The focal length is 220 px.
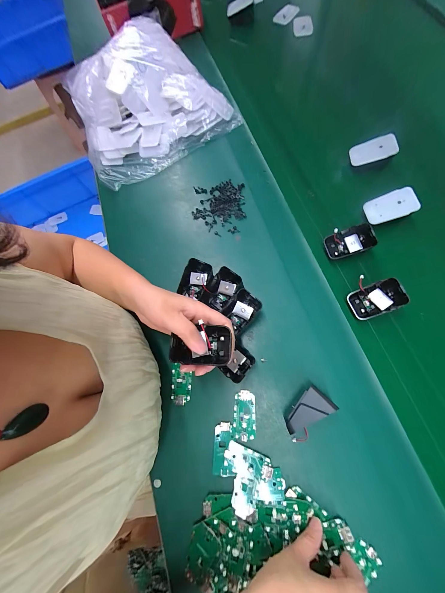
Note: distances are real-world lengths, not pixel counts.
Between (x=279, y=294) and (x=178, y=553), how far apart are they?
14.76 inches

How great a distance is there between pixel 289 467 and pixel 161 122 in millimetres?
662

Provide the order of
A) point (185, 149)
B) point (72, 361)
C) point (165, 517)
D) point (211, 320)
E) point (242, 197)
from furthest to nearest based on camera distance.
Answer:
point (185, 149)
point (242, 197)
point (165, 517)
point (211, 320)
point (72, 361)

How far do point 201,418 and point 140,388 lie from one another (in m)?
0.128

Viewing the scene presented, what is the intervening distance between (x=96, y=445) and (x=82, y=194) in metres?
0.955

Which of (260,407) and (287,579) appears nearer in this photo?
(287,579)

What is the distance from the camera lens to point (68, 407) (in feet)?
0.654

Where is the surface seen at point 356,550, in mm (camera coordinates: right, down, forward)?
(157, 299, 263)

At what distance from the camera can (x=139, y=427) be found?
224 millimetres

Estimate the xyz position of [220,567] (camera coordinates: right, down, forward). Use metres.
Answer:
(-0.002, 0.324, 0.268)

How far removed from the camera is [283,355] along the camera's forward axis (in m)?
0.346

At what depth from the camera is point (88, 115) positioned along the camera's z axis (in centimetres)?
50.7

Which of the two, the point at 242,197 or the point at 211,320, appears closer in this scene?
the point at 211,320

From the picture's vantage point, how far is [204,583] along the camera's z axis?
10.61 inches

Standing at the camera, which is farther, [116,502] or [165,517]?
[165,517]

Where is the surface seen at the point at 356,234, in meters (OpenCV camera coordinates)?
(0.215, -0.099, 0.360)

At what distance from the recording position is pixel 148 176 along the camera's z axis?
468 mm

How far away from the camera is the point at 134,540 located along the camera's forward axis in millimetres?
463

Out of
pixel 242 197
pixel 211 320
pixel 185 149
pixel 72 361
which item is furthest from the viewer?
pixel 185 149

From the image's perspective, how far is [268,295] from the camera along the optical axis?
37.7 centimetres

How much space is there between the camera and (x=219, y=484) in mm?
297

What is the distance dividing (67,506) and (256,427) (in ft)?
0.733

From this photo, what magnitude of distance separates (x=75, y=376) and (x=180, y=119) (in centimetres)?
50.2
